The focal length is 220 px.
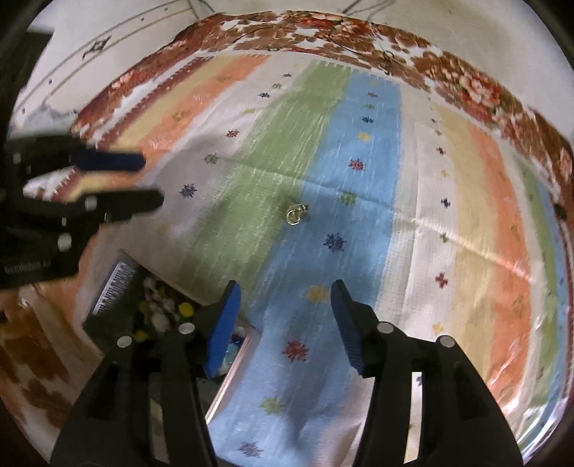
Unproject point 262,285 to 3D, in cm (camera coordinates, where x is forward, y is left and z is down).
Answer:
(21.2, 2.4, 5.2)

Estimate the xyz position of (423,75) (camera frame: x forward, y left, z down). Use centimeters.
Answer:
(45.8, -42.9, -49.3)

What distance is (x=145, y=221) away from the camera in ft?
0.783

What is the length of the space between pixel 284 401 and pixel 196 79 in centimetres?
61.6

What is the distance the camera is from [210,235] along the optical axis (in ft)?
0.772

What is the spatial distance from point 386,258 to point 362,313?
15.0 centimetres

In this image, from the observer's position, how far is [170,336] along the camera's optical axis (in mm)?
71

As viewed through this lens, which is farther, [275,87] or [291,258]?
[275,87]

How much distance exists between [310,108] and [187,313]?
0.348m

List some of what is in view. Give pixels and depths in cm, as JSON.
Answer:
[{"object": "striped cloth", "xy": [359, 180], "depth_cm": 26.4}, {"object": "jewelry box", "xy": [154, 305], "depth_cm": 18.7}]

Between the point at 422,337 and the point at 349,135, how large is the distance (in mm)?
286

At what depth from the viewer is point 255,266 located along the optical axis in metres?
0.220

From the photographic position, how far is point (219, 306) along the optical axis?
0.095 meters

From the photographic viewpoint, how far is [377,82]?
395 millimetres

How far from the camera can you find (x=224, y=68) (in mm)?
426

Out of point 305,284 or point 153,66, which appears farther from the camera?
point 153,66

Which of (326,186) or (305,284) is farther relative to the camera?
(326,186)

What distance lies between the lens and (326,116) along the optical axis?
1.051 feet
